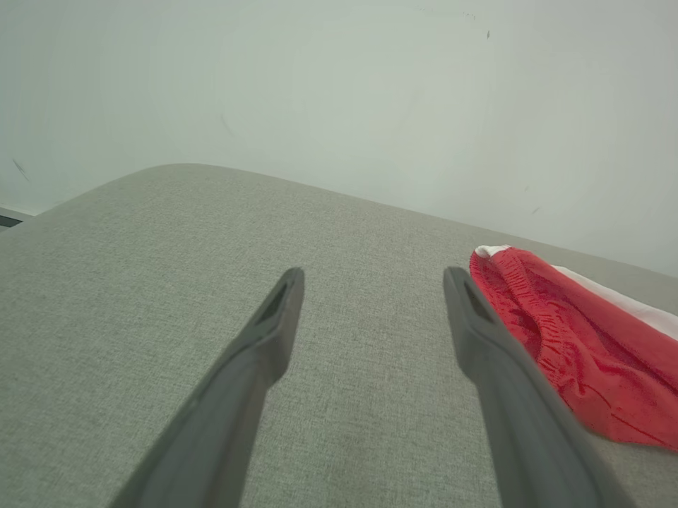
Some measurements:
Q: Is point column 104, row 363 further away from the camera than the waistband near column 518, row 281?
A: no
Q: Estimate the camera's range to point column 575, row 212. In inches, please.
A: About 23.5 inches.
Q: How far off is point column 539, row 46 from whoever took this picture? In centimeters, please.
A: That's 50.0 centimeters.
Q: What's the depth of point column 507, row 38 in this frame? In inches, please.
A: Maybe 19.9 inches.
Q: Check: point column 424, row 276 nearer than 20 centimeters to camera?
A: no
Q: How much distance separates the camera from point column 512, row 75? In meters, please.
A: Its depth is about 0.525 meters.
